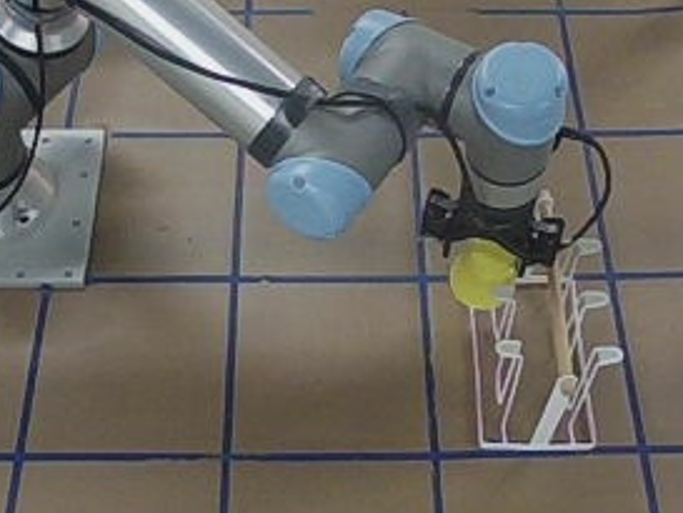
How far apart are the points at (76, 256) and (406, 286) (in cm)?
42.5
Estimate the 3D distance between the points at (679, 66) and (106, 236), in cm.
86.1
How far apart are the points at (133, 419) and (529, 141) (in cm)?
57.7
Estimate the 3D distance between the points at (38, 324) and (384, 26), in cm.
60.4
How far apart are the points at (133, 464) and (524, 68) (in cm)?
61.7
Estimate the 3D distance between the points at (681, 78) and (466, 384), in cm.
60.6
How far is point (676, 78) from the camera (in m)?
1.347
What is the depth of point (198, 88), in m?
0.718
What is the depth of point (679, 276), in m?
1.179
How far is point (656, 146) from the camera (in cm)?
128.5
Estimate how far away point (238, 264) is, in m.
1.190
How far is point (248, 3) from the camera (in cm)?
143.0
